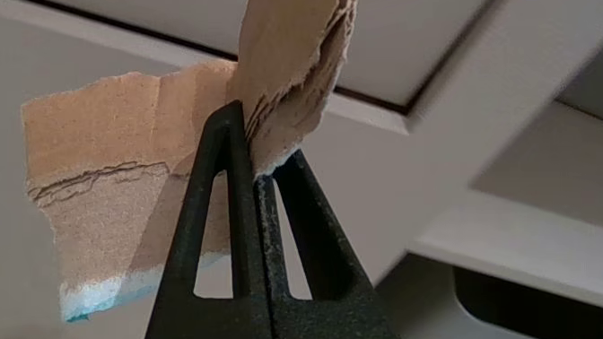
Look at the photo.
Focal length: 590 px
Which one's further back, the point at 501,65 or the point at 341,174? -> The point at 341,174 is the more distant one.
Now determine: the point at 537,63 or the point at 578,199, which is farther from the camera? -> That would be the point at 578,199.
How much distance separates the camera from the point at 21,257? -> Estimated at 20.4 in.
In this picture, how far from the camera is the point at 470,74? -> It's 12.0 in away.
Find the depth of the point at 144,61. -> About 12.2 in.
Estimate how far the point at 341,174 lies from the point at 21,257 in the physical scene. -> Roughly 13.2 in.
